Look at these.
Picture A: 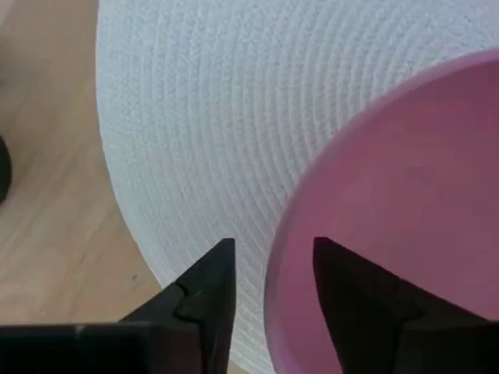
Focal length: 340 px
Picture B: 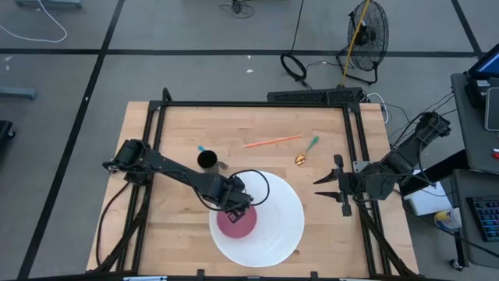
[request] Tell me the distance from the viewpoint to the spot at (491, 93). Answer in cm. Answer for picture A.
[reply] About 12.9cm.
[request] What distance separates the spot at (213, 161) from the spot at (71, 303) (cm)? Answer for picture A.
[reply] About 11.6cm.
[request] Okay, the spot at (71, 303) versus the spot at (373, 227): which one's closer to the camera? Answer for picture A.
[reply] The spot at (373, 227).
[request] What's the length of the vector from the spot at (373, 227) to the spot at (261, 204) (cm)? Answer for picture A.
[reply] About 5.3cm.
